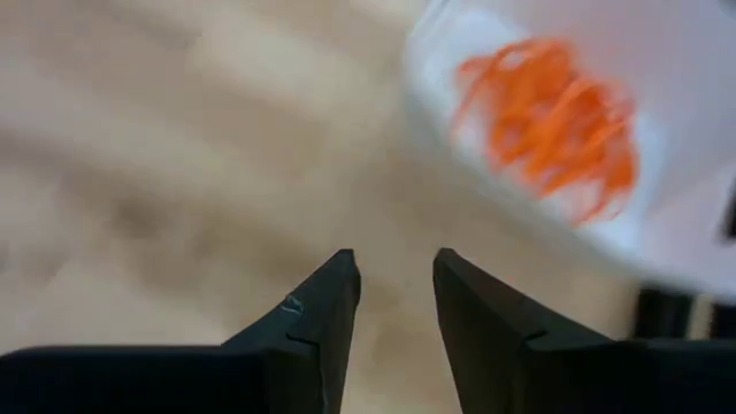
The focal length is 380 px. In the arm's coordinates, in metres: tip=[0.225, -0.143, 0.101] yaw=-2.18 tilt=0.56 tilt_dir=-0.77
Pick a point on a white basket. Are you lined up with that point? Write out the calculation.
White basket: pixel (652, 44)
Where the gripper would land: (364, 272)
Gap right in the picture ≈ 0.168 m
Gap up in the picture ≈ 0.135 m
Picture right, in the arm's axes = (cos(yaw), sin(yaw)) = (cos(-2.18), sin(-2.18)) = (-0.572, -0.820)
Picture up, in the arm's axes = (-sin(yaw), cos(yaw)) = (0.820, -0.572)
Move = gap right × picture right + gap up × picture up = 0.168 × (-0.572, -0.820) + 0.135 × (0.820, -0.572) = (0.015, -0.215) m
Goal = tip + move = (0.225, -0.143) + (0.015, -0.215) = (0.240, -0.358) m
Distance to move = √(0.015² + (-0.215)²) = 0.216 m
Lined up (within 0.02 m)? 0.216 ≥ 0.02, so no
